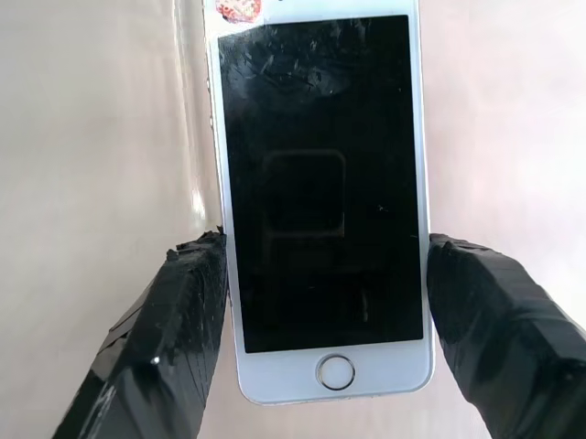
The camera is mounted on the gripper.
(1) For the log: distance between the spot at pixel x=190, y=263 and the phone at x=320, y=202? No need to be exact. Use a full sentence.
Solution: The direct distance between the spot at pixel x=190, y=263 and the phone at x=320, y=202 works out to 0.03 m.
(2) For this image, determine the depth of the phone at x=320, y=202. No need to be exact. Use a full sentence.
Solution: The distance from the camera to the phone at x=320, y=202 is 0.09 m.
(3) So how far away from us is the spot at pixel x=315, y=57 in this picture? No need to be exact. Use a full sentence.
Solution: The range from the camera to the spot at pixel x=315, y=57 is 0.09 m.
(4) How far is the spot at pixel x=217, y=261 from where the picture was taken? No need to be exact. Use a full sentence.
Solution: The spot at pixel x=217, y=261 lies at roughly 0.08 m from the camera.
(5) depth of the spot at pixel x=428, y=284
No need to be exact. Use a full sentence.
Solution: From where the picture was taken, the spot at pixel x=428, y=284 is about 0.09 m away.
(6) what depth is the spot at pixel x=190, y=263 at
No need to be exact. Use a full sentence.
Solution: The spot at pixel x=190, y=263 is at a depth of 0.08 m.
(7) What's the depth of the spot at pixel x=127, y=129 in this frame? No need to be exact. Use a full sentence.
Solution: From where the picture was taken, the spot at pixel x=127, y=129 is about 0.12 m away.
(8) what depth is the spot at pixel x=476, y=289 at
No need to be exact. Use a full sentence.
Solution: The range from the camera to the spot at pixel x=476, y=289 is 0.07 m.
